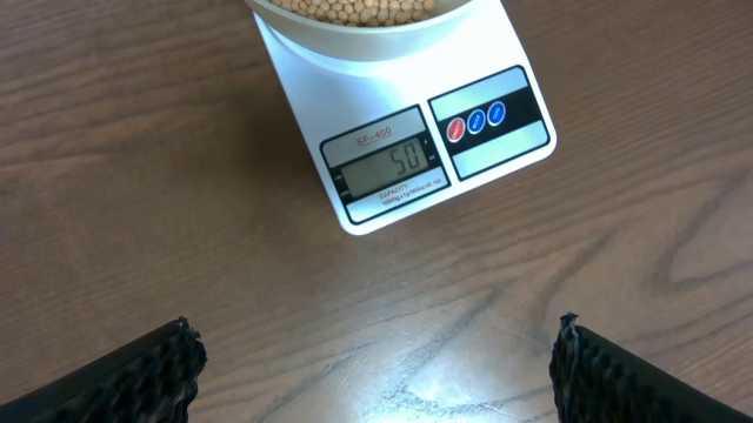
Operator: What about the scale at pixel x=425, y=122, within 10 inches of the jaw tips?
a: No
b: Yes
Robot: b
